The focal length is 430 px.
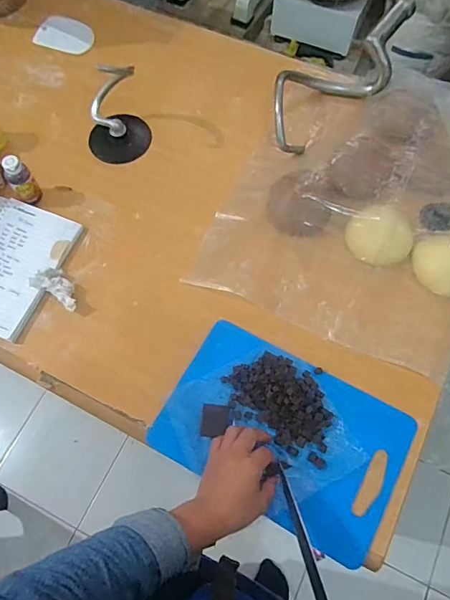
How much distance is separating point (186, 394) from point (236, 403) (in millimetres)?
68

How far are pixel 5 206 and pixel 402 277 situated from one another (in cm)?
61.7

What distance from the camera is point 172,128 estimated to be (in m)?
0.783

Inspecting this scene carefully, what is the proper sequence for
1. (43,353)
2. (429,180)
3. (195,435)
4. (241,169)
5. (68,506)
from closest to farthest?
(195,435) → (43,353) → (429,180) → (241,169) → (68,506)

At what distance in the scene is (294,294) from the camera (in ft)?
2.033

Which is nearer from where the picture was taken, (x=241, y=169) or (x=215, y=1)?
(x=241, y=169)

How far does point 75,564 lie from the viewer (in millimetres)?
339

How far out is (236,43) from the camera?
87.0 cm

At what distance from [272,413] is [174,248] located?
0.980 feet

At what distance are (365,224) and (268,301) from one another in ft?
0.611

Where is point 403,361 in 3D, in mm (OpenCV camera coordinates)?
(239, 83, 583)

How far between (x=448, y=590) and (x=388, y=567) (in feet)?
0.858

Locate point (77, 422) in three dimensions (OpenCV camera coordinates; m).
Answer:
(-0.447, 0.370, 1.260)

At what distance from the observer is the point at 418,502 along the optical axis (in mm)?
1193

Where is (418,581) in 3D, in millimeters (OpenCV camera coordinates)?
(509, 741, 1111)

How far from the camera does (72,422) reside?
1.256m

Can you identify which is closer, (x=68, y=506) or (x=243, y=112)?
(x=243, y=112)

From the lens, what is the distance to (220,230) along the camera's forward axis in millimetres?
677

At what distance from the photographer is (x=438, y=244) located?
2.065 feet

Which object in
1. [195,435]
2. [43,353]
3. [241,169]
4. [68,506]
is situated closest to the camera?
[195,435]

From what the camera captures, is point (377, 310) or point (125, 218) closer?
point (377, 310)

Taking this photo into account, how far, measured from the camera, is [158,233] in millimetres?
695

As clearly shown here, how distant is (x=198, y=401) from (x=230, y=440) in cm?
7.5
